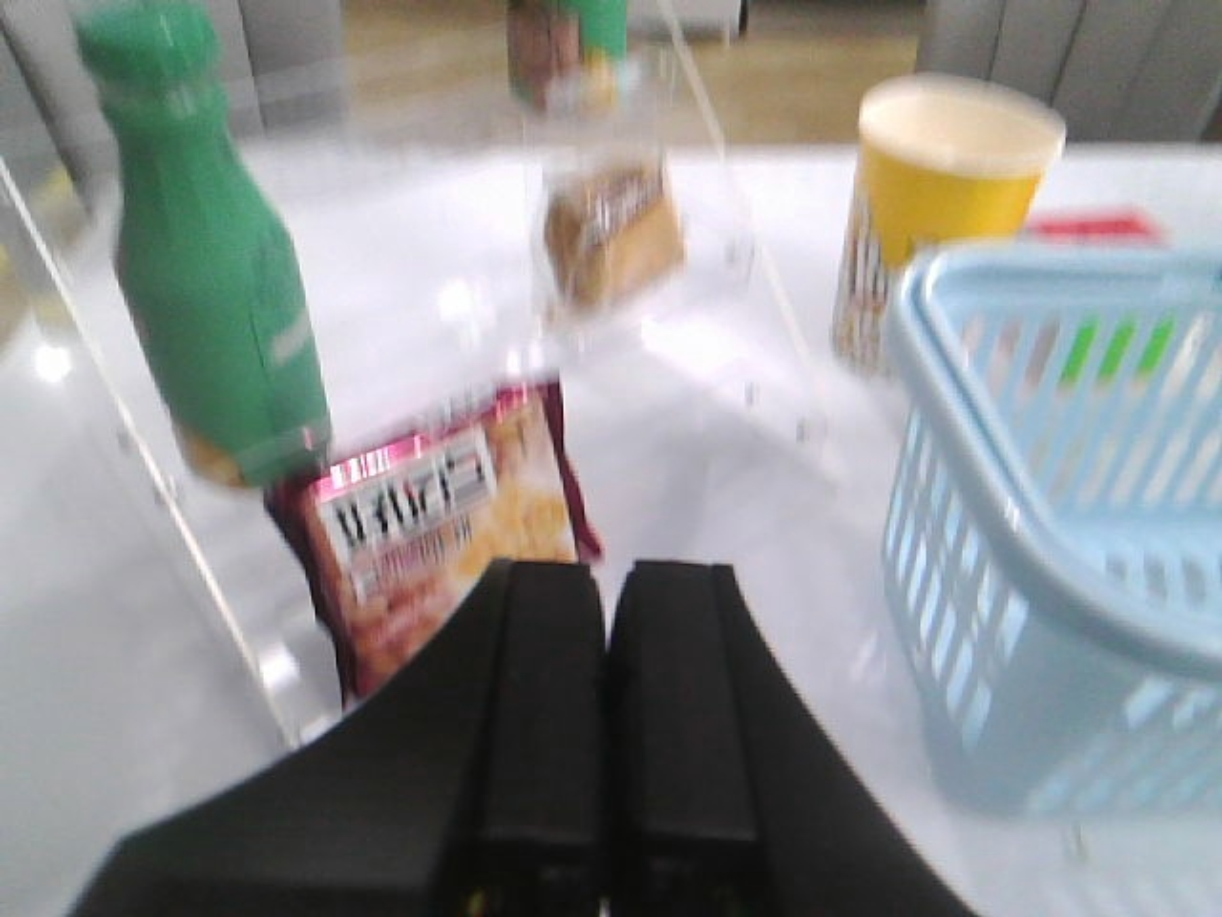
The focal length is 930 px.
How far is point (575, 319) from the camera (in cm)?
50.7
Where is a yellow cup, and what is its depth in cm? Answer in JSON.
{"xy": [946, 201], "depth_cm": 54.3}
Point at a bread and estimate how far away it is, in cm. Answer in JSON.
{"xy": [608, 230], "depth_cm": 48.7}
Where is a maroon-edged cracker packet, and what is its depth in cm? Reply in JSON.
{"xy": [430, 526], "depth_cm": 41.6}
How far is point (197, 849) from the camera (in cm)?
6.3
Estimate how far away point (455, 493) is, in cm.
42.0
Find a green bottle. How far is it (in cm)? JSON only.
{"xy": [201, 268], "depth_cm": 34.0}
